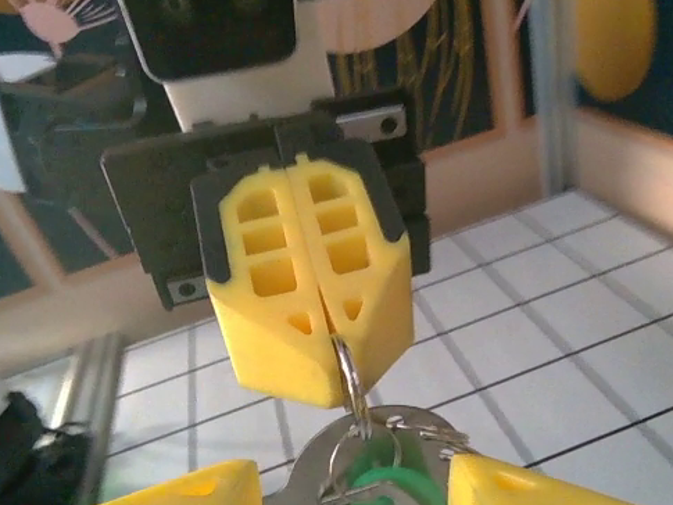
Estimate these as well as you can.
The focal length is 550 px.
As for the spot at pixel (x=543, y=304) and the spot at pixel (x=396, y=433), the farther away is the spot at pixel (x=543, y=304).
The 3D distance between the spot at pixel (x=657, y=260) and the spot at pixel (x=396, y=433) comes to 634 millimeters.
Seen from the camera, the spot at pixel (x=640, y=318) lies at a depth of 565 millimeters.
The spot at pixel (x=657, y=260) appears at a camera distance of 639 millimeters.
